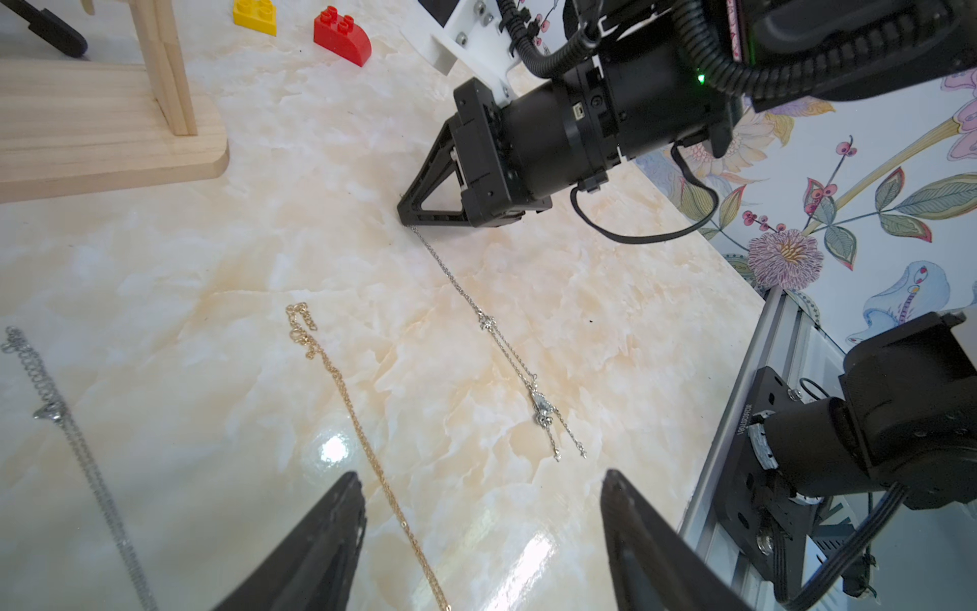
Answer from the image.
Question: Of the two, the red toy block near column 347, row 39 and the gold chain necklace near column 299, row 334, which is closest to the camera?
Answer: The gold chain necklace.

